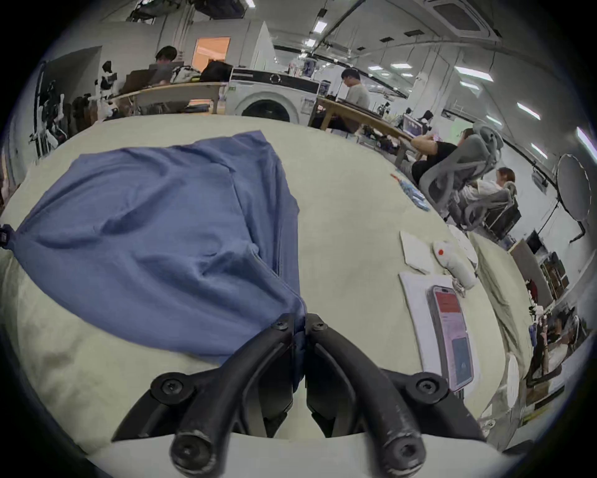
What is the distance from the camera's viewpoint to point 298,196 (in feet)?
0.95

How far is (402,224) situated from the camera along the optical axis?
0.34 metres

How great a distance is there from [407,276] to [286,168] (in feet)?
1.01

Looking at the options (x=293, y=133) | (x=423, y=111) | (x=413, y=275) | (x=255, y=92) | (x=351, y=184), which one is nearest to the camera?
(x=413, y=275)

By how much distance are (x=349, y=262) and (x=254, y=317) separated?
0.14 meters

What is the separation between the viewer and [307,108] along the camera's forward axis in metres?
0.97

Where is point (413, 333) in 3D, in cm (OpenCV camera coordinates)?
(13.9, 11.3, 16.4)

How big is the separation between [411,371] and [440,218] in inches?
21.44

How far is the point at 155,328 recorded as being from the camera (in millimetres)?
91

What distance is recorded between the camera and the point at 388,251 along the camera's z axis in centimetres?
25.6

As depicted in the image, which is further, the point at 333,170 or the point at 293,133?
the point at 293,133

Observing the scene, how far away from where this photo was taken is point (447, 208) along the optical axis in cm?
92.2

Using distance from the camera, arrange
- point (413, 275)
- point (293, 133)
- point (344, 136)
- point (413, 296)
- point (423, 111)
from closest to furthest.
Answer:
point (413, 296) → point (413, 275) → point (293, 133) → point (344, 136) → point (423, 111)

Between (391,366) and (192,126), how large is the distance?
0.80 m

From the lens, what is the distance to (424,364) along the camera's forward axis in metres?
0.14

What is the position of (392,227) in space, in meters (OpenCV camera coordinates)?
(0.183, -0.023, 0.312)

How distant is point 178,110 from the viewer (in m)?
1.15

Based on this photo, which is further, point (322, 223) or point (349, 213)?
point (349, 213)

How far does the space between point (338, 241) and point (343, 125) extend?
2.01m

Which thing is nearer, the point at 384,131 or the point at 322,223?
the point at 322,223

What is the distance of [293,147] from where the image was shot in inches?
19.09

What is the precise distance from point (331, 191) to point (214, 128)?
19.04 inches

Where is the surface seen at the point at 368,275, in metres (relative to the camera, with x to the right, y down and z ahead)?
(0.090, 0.046, 0.211)
